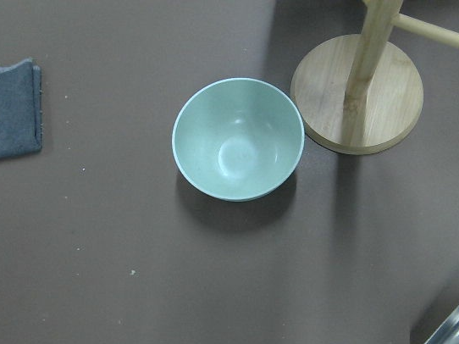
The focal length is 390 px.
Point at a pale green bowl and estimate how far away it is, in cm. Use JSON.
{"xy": [240, 133], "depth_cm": 44.0}
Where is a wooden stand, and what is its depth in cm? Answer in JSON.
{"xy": [358, 86], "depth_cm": 41.8}
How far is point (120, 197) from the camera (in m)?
0.444
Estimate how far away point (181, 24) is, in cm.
50.0
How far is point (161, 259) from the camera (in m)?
0.422
